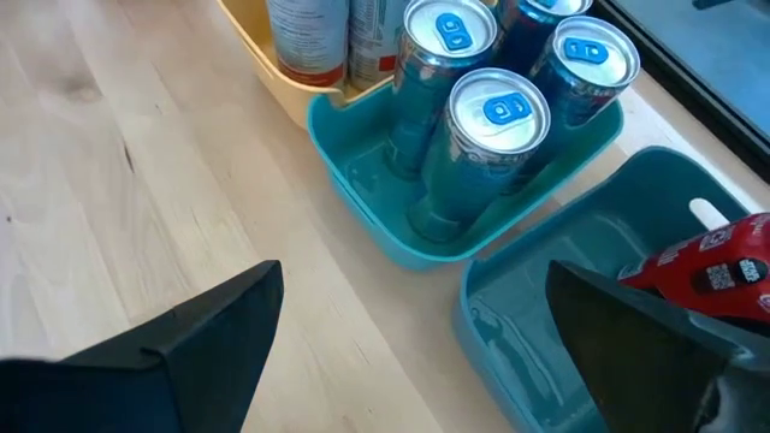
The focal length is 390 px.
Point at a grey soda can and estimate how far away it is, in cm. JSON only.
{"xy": [490, 132], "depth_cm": 18.7}
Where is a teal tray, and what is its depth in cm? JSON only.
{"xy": [349, 128], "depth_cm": 30.5}
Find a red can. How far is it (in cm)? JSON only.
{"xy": [706, 274], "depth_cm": 22.3}
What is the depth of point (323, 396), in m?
0.257
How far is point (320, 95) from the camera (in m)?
0.251
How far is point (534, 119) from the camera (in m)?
0.192
